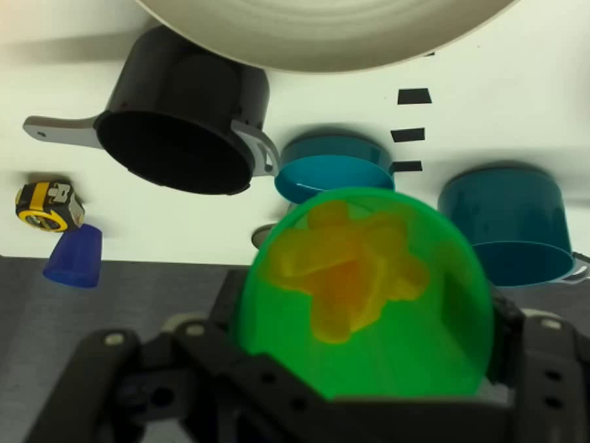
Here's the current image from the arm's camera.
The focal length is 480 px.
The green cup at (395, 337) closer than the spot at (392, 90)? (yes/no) yes
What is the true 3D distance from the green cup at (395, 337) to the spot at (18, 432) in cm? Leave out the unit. 106.5
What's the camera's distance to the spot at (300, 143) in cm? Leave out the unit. 42.9
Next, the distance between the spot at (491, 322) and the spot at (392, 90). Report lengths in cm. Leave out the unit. 27.6
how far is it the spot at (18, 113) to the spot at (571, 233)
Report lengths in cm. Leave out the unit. 59.5
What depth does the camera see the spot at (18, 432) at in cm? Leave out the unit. 94.5
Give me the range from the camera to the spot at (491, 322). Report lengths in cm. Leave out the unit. 13.6
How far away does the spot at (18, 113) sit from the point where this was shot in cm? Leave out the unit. 44.2
